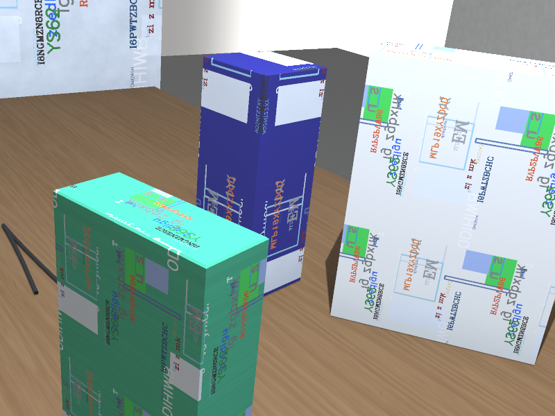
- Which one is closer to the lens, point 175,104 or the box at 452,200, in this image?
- The box at 452,200.
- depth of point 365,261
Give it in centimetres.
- 50.7 cm.
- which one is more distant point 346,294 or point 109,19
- Point 109,19.
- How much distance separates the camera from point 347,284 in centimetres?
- 51.8 cm.
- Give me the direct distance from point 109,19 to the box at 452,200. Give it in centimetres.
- 77.9 cm.
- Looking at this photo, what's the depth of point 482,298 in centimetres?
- 49.0 cm.
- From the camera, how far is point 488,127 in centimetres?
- 44.4 cm.
